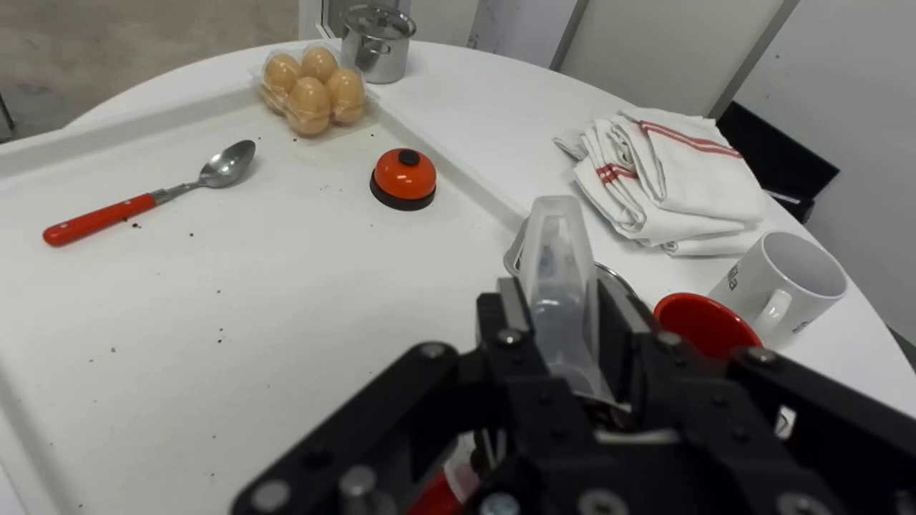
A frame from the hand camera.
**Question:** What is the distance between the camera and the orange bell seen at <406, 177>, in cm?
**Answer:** 52.3 centimetres

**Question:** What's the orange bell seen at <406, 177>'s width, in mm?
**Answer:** 65 millimetres

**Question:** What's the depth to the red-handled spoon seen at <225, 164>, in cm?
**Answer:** 50.2 centimetres

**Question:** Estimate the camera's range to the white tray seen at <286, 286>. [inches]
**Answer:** 17.8 inches

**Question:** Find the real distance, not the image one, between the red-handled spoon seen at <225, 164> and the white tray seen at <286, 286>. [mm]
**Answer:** 144 millimetres

